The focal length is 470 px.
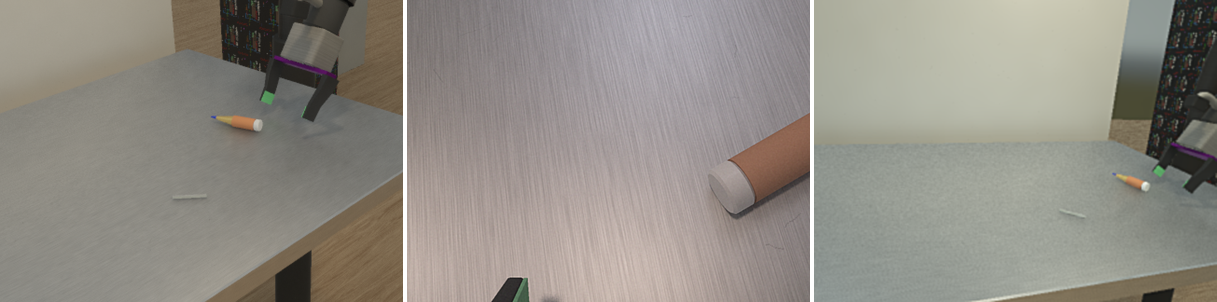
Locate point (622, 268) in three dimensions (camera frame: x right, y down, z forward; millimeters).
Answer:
(5, 42, 167)

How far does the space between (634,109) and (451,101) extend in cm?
7.8

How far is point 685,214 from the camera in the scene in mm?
171

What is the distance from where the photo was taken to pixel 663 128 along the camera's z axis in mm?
184

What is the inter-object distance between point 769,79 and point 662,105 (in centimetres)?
4.4

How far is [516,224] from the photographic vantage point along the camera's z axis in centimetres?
17.7

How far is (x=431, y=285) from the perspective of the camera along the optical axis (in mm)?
173

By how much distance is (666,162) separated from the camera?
179 millimetres

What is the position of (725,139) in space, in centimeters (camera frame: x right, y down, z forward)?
(4.5, -0.4, 17.9)

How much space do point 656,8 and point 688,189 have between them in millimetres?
83

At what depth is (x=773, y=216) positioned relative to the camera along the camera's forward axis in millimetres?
167

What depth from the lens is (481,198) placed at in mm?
183

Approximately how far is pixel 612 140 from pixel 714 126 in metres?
0.04

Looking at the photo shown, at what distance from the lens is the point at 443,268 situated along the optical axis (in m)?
0.17

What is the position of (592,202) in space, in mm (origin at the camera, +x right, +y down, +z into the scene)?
(-6, 19, 177)

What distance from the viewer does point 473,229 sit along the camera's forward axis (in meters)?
0.18

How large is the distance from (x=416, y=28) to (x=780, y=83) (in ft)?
0.53
